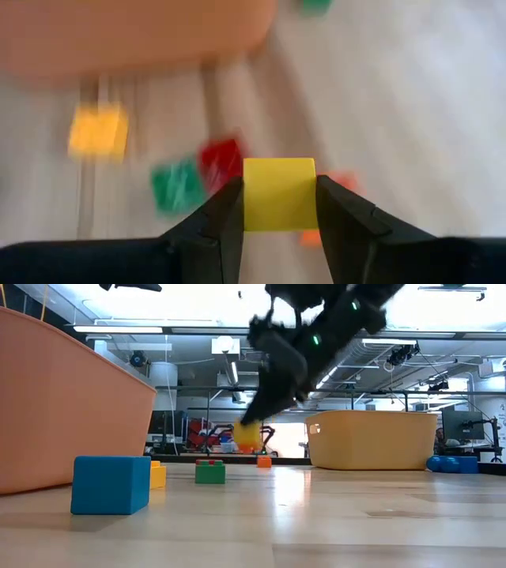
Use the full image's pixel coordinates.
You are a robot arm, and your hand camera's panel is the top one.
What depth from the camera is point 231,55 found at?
24.1cm

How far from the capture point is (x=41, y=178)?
0.613 ft

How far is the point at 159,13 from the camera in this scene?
0.602 feet

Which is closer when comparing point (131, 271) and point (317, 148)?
point (131, 271)

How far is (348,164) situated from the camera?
20.0 cm

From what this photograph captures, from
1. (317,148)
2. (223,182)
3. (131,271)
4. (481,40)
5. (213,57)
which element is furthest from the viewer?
(481,40)

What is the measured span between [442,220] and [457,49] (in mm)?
179

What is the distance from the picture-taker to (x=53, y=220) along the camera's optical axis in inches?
6.88

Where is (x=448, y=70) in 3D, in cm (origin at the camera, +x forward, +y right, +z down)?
(24.4, 18.3, -6.9)

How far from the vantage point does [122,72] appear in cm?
22.8

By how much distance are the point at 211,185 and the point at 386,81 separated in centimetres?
18.3

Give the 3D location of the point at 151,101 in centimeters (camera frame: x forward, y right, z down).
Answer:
(21.8, -9.1, -3.5)

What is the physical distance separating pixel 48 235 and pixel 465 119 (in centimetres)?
33.5

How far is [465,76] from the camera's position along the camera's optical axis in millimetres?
241

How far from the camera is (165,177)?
0.187 metres

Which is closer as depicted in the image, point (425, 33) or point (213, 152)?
point (213, 152)

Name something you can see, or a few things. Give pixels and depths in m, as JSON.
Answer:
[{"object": "small yellow block", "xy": [278, 193], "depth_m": 0.100}]

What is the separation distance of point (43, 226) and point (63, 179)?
0.110 feet
